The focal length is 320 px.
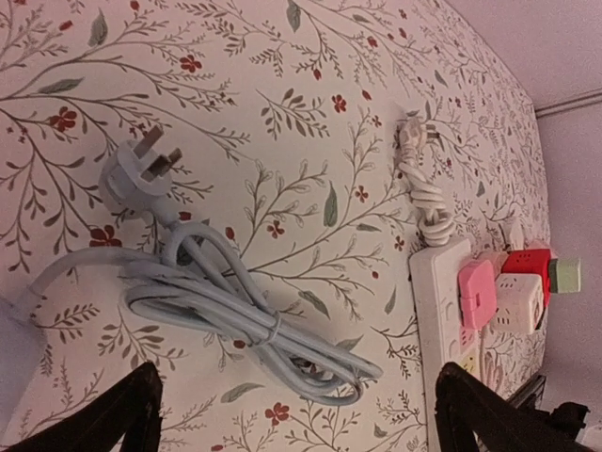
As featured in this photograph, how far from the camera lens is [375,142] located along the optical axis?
27.9 centimetres

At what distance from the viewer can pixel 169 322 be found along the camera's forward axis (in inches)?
6.55

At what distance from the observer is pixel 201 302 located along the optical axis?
144mm

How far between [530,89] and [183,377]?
0.94 m

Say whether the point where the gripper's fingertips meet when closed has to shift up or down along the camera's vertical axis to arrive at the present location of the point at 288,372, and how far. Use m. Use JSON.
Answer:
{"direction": "down", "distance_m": 0.039}

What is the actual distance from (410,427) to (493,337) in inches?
8.38

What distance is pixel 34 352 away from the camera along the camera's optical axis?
12.4cm

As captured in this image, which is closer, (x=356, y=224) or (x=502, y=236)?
(x=356, y=224)

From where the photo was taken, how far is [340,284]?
0.794 ft

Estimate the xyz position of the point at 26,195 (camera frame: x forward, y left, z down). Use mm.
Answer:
(131, 148, -14)

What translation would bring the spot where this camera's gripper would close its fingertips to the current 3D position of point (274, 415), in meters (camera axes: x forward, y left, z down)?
(0.108, 0.018, 0.086)

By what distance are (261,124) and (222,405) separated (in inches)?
7.56

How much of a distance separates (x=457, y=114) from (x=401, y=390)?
347 millimetres

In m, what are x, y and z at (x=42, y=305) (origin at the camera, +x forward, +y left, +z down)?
(0.131, 0.138, 0.045)

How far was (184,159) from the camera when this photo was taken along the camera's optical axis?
0.607ft

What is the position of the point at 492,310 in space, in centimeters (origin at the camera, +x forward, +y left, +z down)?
(29.2, -20.8, 9.5)

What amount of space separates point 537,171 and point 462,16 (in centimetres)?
39.3

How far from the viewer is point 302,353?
17.6 cm

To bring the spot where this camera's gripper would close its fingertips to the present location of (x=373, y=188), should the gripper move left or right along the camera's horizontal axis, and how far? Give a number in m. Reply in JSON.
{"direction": "right", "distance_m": 0.065}

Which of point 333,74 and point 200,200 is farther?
point 333,74

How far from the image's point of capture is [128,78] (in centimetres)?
16.7

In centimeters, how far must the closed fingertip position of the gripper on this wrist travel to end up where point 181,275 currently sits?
7.7

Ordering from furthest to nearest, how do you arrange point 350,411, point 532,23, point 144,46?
point 532,23
point 350,411
point 144,46

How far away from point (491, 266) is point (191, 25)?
1.159ft

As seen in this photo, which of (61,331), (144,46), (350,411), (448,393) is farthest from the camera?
(350,411)

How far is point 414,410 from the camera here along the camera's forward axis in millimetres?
285

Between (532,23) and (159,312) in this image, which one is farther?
(532,23)
